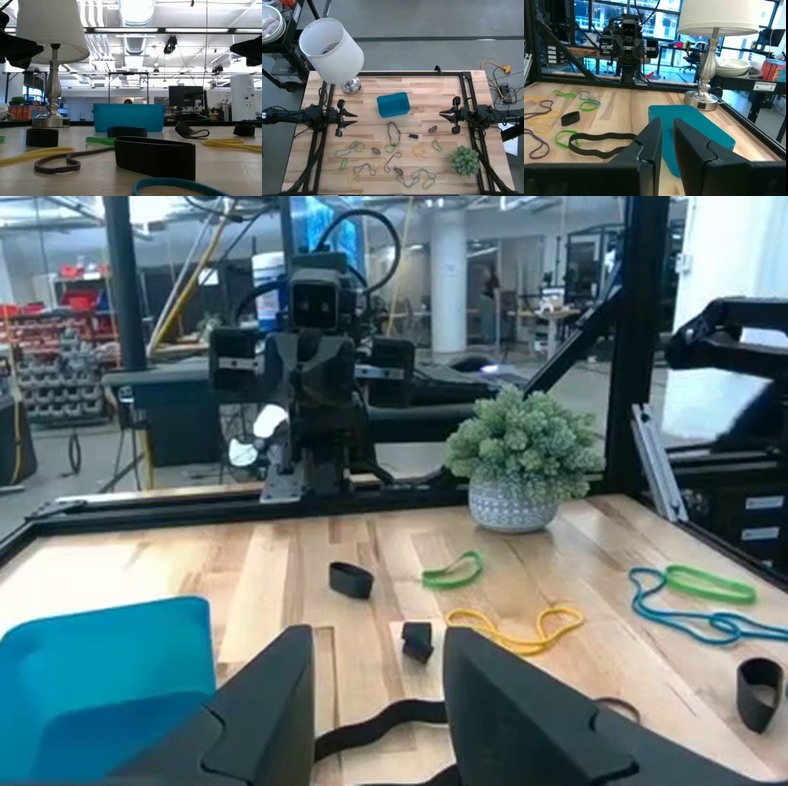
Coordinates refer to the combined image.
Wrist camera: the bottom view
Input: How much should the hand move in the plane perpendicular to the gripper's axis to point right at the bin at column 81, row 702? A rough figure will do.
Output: Left 15 cm / down 14 cm.
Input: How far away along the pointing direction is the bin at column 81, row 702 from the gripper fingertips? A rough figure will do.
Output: 20 cm.
